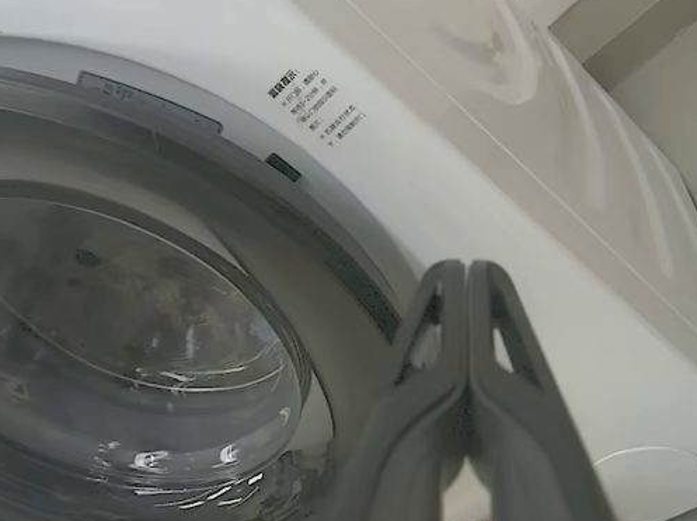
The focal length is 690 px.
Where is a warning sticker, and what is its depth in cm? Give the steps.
Location: (306, 94)
Edge pixels: (283, 74), (350, 132)
Size in the image = sqrt((350 - 283)**2 + (132 - 74)**2) = 89 px
True size ~ 4.6 cm
Depth = focal length * true size / size in the image = 690 * 4.6 / 89 = 35.7 cm
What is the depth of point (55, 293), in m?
0.520
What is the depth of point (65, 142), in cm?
34.4
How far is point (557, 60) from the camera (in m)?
0.676
